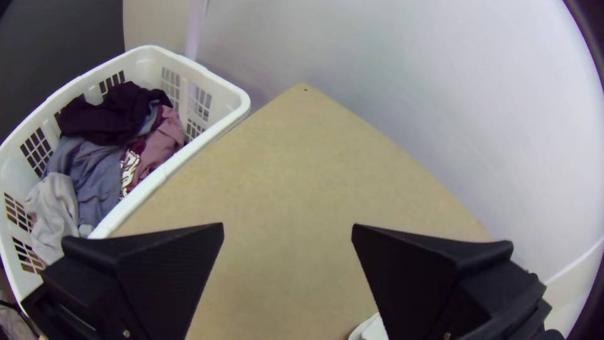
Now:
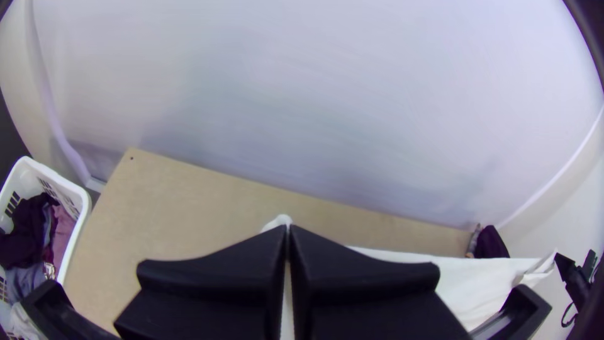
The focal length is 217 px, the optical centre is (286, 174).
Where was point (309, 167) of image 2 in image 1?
[436, 164]
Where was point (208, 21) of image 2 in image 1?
[417, 19]
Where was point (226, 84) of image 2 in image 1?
[411, 69]
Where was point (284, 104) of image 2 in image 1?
[443, 103]
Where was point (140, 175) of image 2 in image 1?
[315, 106]
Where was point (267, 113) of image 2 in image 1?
[429, 105]
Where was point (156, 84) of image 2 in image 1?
[350, 43]
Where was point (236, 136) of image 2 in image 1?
[396, 114]
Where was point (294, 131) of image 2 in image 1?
[441, 127]
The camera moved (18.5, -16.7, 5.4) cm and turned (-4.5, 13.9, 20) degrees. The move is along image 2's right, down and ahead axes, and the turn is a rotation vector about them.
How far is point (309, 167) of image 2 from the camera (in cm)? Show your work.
Same point in image 1: (436, 164)
Lens distortion: too large to triangulate
Estimated depth: about 49.8 cm
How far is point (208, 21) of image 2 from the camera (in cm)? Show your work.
Same point in image 1: (417, 19)
Lens distortion: too large to triangulate
Estimated depth: about 25.5 cm
